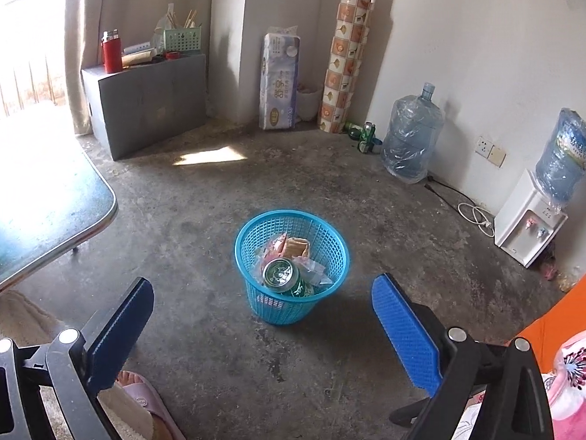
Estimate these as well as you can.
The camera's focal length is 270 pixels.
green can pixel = (280, 274)
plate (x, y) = no plate in this image
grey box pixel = (149, 106)
